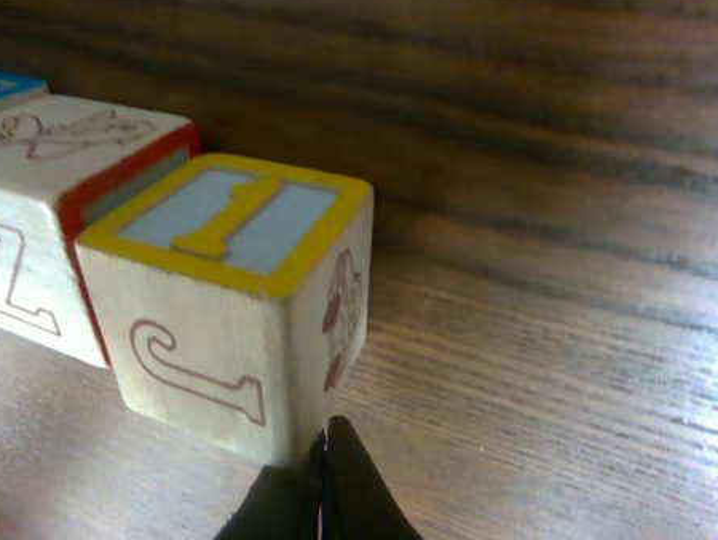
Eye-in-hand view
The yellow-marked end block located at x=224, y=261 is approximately 4 cm in width.
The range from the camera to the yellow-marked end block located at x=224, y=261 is 6 cm.
